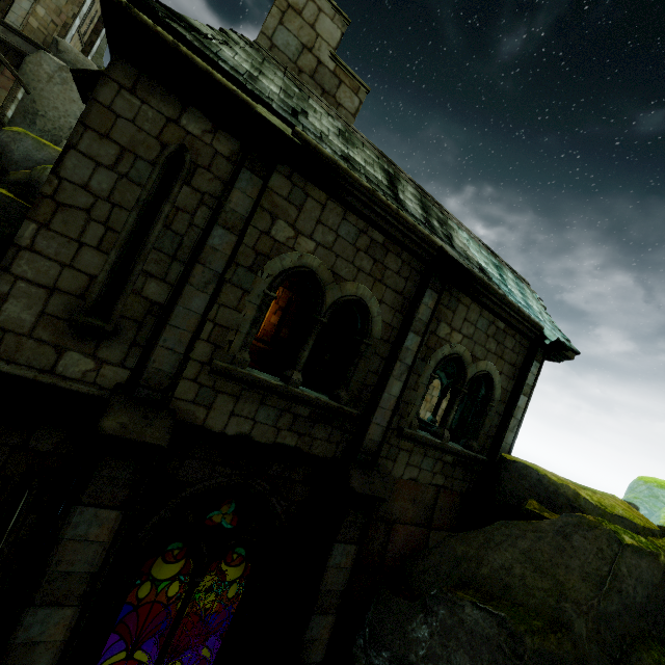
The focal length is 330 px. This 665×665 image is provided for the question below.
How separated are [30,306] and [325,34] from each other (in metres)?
6.92

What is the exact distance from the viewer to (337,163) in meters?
4.95

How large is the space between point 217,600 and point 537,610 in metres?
7.73

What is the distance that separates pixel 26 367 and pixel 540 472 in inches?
348

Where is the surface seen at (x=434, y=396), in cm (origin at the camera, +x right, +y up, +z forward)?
(684, -427, 2222)

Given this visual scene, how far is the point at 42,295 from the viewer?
386cm

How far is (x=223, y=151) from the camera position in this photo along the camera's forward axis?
15.0ft

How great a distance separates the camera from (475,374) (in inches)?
289

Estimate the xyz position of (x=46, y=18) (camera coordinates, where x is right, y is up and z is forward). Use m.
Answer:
(-17.50, 19.22, 20.33)

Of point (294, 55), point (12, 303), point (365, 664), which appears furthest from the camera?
point (294, 55)

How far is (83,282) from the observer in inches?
158

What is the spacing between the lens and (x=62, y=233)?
388 cm

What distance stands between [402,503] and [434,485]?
0.95 metres

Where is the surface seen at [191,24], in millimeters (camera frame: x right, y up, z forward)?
(-1884, 4122, 4449)

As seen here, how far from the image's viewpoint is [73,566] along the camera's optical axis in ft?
12.6

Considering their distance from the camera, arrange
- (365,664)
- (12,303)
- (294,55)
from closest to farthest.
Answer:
(12,303) < (365,664) < (294,55)

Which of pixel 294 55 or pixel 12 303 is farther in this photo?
pixel 294 55

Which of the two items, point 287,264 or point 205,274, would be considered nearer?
point 205,274

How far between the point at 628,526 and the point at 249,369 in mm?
7646

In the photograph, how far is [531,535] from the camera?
5504 millimetres

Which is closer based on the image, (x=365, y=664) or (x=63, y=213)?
(x=63, y=213)

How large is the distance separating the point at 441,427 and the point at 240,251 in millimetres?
5484

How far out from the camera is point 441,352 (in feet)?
22.2
